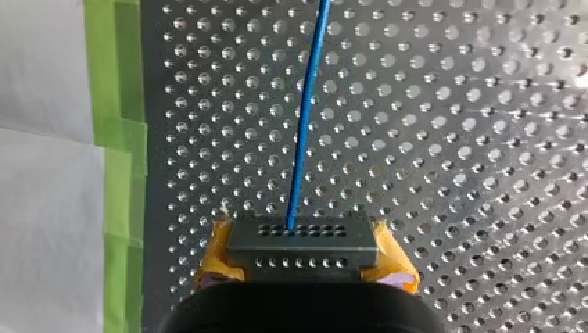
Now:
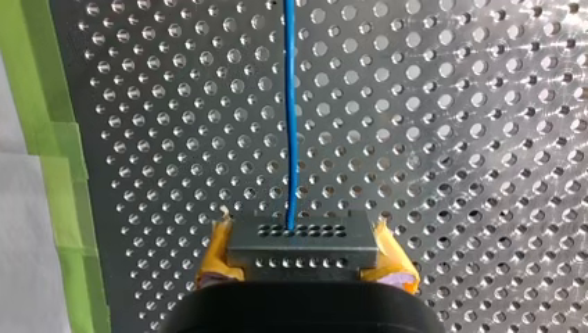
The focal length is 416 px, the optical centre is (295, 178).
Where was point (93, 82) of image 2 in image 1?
[168, 89]
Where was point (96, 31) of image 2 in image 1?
[179, 43]
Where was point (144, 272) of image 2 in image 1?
[183, 268]
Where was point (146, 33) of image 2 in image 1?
[225, 53]
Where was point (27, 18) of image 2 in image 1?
[116, 22]
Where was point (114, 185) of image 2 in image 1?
[170, 185]
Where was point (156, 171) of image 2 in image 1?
[211, 178]
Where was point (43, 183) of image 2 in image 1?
[103, 173]
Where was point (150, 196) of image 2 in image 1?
[202, 200]
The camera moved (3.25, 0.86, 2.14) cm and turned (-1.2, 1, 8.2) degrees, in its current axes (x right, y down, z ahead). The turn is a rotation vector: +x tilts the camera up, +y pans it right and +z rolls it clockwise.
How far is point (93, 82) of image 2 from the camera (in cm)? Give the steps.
Match in image 1: (168, 89)
Lens distortion: small
With the camera's turn undone = (168, 89) rotated by (1.2, -1, -8.2) degrees = (147, 99)
Shift in x = 147 - 93 = 54 px
Pixels from centre = 147 - 295 = -148 px
Depth = (focal length × move right - pixels from centre × move ahead) / shift = (416 × 3.25 - (-148) × 2.14) / 54 = (1352 - (-316.72)) / 54 = 1668.72 / 54 = 30.9 cm
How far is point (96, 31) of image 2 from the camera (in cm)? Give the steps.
Match in image 1: (179, 43)
Lens distortion: small
With the camera's turn undone = (179, 43) rotated by (1.2, -1, -8.2) degrees = (151, 51)
Shift in x = 151 - 96 = 55 px
Pixels from centre = 151 - 295 = -144 px
Depth = (focal length × move right - pixels from centre × move ahead) / shift = (416 × 3.25 - (-144) × 2.14) / 55 = (1352 - (-308.16)) / 55 = 1660.16 / 55 = 30.2 cm
